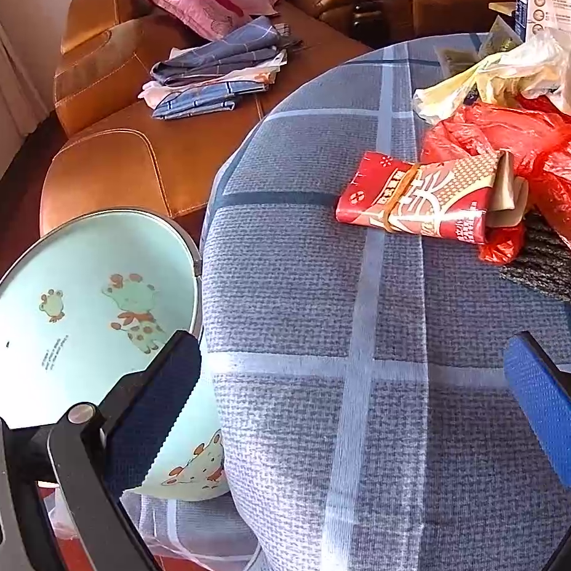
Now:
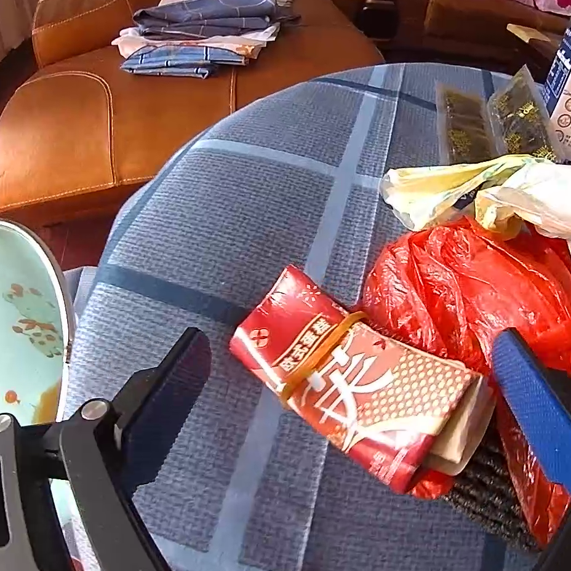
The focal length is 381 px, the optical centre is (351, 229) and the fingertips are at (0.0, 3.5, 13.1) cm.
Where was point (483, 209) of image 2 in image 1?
[483, 89]
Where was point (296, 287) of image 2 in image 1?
[375, 161]
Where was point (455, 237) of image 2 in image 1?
[471, 111]
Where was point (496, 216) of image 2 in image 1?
[493, 90]
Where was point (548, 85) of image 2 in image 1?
[517, 22]
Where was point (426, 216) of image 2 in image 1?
[448, 111]
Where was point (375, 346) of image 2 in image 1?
[438, 167]
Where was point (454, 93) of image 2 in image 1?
[451, 51]
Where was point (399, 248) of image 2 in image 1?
[436, 128]
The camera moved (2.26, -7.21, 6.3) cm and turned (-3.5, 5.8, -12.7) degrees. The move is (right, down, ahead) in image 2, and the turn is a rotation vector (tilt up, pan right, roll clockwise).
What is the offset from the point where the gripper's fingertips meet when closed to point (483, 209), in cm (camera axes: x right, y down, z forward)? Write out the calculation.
Same point in image 1: (483, 89)
Lens distortion: too large to triangulate
Estimated depth ≈ 15.2 cm
Right of the camera ≈ 5.5 cm
Down from the camera ≈ -0.8 cm
From the fingertips = (right, down, depth) − fingertips = (5.5, -0.8, 15.2) − (0.0, 3.5, 13.1) = (5.5, -4.3, 2.1) cm
Is that point where the fingertips would close? no
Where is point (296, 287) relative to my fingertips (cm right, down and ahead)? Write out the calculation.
Same point in image 1: (375, 161)
Lens distortion: small
Corrected for the turn = (375, 161) rotated by (3.5, -5.8, 12.7) degrees = (354, 140)
Parallax in y = 140 − 287 = -147 px
Pixels from centre = 140 − 229 = -89 px
Depth = (focal length × move down − pixels from centre × move ahead) ÷ parallax = (381 × (-7.21) − (-89) × 6.3) ÷ (-147) = (-2747.01 − (-560.7)) ÷ (-147) = -2186.31 ÷ (-147) = 14.9 cm
Right of the camera = (x − centre x) × depth ÷ focal length = (296 − 351) × 14.9 ÷ 381 = -2.2 cm
Down from the camera = (y − centre y) × depth ÷ focal length = (287 − 229) × 14.9 ÷ 381 = 2.3 cm
From the fingertips = (right, down, depth) − fingertips = (-2.2, 2.3, 14.9) − (0.0, 3.5, 13.1) = (-2.2, -1.2, 1.8) cm
Is that point where the fingertips would close? no
